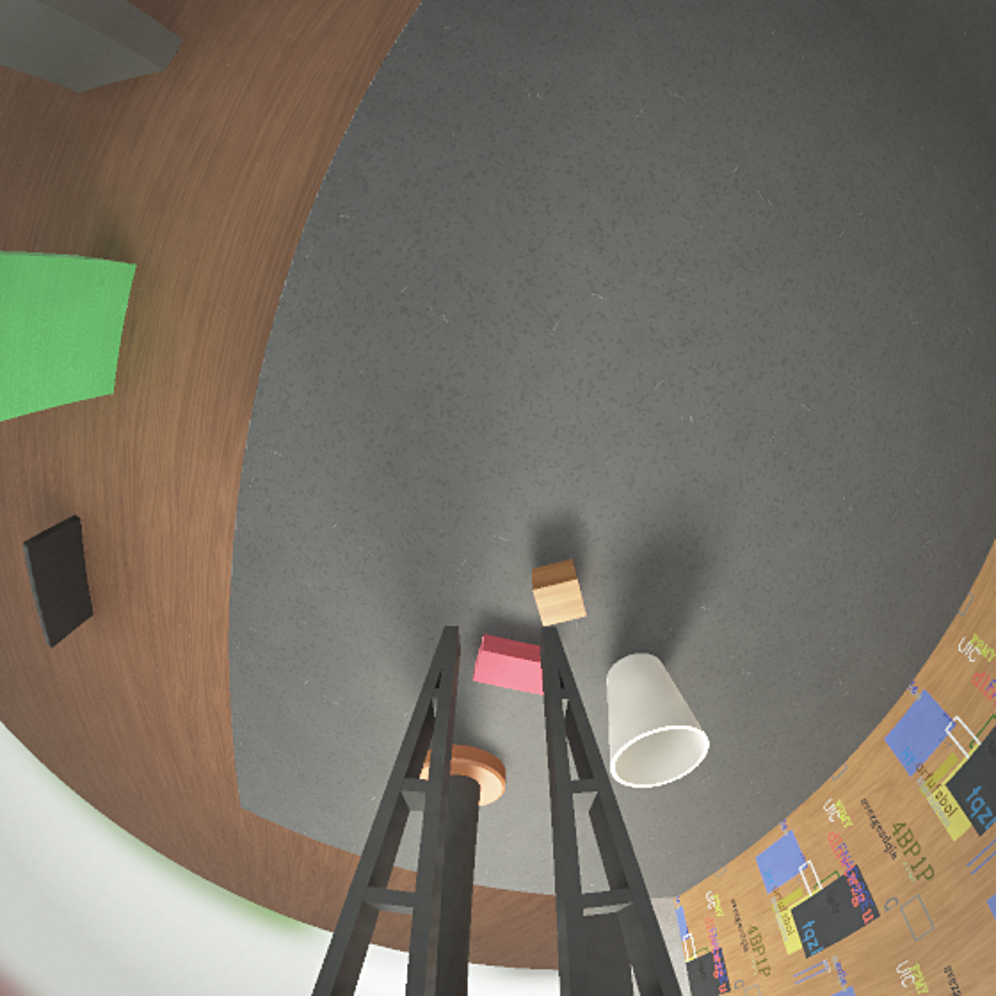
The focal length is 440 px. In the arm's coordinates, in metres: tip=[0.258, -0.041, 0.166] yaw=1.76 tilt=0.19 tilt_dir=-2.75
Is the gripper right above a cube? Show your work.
Cube: pixel (557, 593)
Going straight down, the gripper lands at: (510, 486)
Gap right in the image ≈ 0.032 m
Gap up in the image ≈ -0.063 m
Image right, in the arm's axes = (cos(yaw), sin(yaw)) = (cos(1.76), sin(1.76)) = (-0.188, 0.982)
Image up, in the arm's axes = (-sin(yaw), cos(yaw)) = (-0.982, -0.188)
Move = gap right × image right + gap up × image up = 0.032 × (-0.188, 0.982) + (-0.063) × (-0.982, -0.188) = (0.056, 0.043) m
Goal = tip + move = (0.258, -0.041) + (0.056, 0.043) = (0.314, 0.002) m
Length of the move = √(0.056² + 0.043²) = 0.071 m
Lined up (within 0.02 m)? 0.071 ≥ 0.02, so no
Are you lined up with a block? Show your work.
Block: pixel (509, 664)
Going straight down, the gripper lands at: (510, 486)
Gap right in the image ≈ 0.001 m
Gap up in the image ≈ -0.132 m
Image right, in the arm's axes = (cos(yaw), sin(yaw)) = (cos(1.76), sin(1.76)) = (-0.188, 0.982)
Image up, in the arm's axes = (-sin(yaw), cos(yaw)) = (-0.982, -0.188)
Move = gap right × image right + gap up × image up = 0.001 × (-0.188, 0.982) + (-0.132) × (-0.982, -0.188) = (0.129, 0.026) m
Goal = tip + move = (0.258, -0.041) + (0.129, 0.026) = (0.387, -0.015) m
Length of the move = √(0.129² + 0.026²) = 0.132 m
Lined up (within 0.02 m)? 0.132 ≥ 0.02, so no
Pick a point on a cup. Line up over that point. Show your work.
Cup: pixel (648, 712)
Going straight down, the gripper lands at: (510, 486)
Gap right in the image ≈ 0.096 m
Gap up in the image ≈ -0.132 m
Image right, in the arm's axes = (cos(yaw), sin(yaw)) = (cos(1.76), sin(1.76)) = (-0.188, 0.982)
Image up, in the arm's axes = (-sin(yaw), cos(yaw)) = (-0.982, -0.188)
Move = gap right × image right + gap up × image up = 0.096 × (-0.188, 0.982) + (-0.132) × (-0.982, -0.188) = (0.112, 0.119) m
Goal = tip + move = (0.258, -0.041) + (0.112, 0.119) = (0.370, 0.078) m
Length of the move = √(0.112² + 0.119²) = 0.163 m
Lined up to begin with (within 0.02 m)? 0.163 ≥ 0.02, so no
